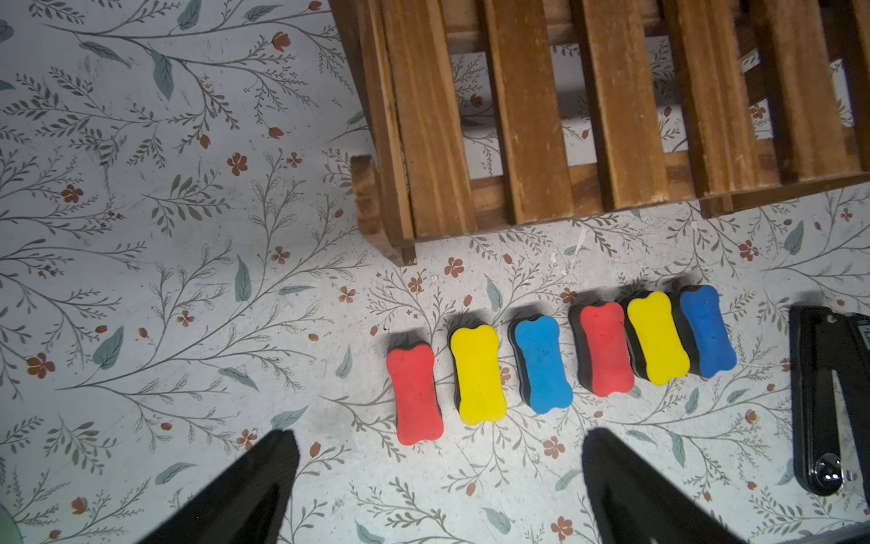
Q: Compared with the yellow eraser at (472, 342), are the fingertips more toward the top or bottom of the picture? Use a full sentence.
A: The fingertips are nearer the bottom of the picture than the yellow eraser at (472, 342).
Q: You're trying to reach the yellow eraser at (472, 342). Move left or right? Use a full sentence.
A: Relative to the end effector, the yellow eraser at (472, 342) falls on the right.
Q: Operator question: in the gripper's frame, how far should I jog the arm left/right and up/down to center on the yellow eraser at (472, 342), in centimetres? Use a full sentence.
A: To center the yellow eraser at (472, 342) on the tool axis, the gripper moves 3.0 centimeters to the right and 6.7 centimeters down.
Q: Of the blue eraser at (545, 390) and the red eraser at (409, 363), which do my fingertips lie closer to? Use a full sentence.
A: Of the blue eraser at (545, 390) and the red eraser at (409, 363), the one with less distance to the fingertips is the red eraser.
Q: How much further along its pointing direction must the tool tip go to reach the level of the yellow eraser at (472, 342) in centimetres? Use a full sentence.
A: The along-axis distance from the fingertips to the yellow eraser at (472, 342) works out to 12.8 centimeters.
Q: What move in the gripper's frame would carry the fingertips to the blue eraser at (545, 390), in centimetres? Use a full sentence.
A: Measured from the fingertips in the gripper's own frame, the blue eraser at (545, 390) lies 8.8 centimeters to the right, 10.0 centimeters down and 11.4 centimeters forward.
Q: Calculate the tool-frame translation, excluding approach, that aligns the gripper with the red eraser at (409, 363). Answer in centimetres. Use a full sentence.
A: The in-plane displacement from the gripper axis to the red eraser at (409, 363) amounts to 1.9 centimeters to the left and 7.7 centimeters down.
